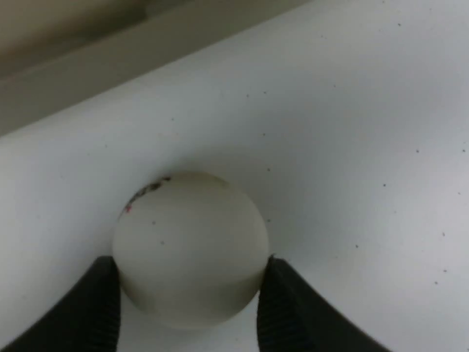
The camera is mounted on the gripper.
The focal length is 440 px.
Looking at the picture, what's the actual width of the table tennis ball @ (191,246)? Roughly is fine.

4 centimetres.

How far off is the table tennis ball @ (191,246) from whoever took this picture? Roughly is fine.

10 centimetres.

